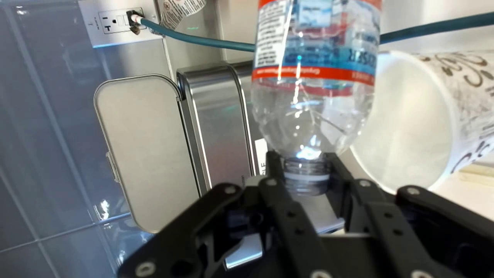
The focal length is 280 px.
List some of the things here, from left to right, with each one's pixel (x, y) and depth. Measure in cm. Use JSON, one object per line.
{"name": "white electrical outlet", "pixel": [106, 21], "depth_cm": 44.1}
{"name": "stainless steel container", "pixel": [168, 143], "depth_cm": 37.2}
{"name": "white paper cup", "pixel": [431, 116], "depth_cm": 14.6}
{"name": "green power cord", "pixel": [479, 20], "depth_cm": 18.8}

